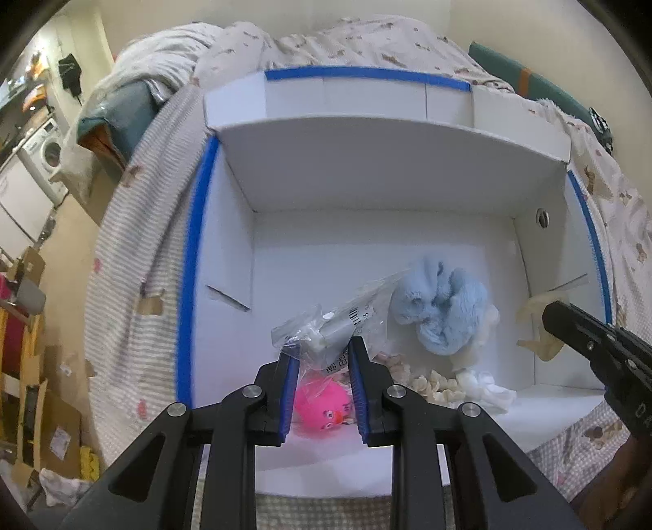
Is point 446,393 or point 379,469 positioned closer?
point 379,469

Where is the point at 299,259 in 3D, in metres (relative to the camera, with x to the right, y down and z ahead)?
(-0.023, -0.017, 0.249)

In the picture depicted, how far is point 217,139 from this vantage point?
15.4 cm

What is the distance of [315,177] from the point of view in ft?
0.692

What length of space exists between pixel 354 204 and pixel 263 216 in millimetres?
99

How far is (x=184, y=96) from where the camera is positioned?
34.9 cm

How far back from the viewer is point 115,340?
226mm

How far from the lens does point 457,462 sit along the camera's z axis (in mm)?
52

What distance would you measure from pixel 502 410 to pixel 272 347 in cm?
22.4

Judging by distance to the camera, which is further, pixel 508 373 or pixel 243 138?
pixel 508 373

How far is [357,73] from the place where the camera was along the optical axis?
288 millimetres

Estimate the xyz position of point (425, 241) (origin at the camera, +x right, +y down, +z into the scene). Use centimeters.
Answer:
(10.9, -3.8, 25.1)

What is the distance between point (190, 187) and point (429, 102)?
1.313 feet

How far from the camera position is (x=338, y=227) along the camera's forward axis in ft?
0.845

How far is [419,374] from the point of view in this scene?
21.2cm

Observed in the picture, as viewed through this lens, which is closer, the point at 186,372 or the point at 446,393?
the point at 186,372

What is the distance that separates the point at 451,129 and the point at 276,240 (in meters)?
0.196

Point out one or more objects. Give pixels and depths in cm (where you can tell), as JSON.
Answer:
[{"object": "clear plastic bag", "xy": [326, 330]}, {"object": "washing machine", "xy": [49, 155]}, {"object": "pink toy", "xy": [322, 408], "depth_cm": 16.8}, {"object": "white cardboard box", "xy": [192, 285], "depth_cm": 12.7}, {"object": "rumpled duvet", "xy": [171, 53]}]
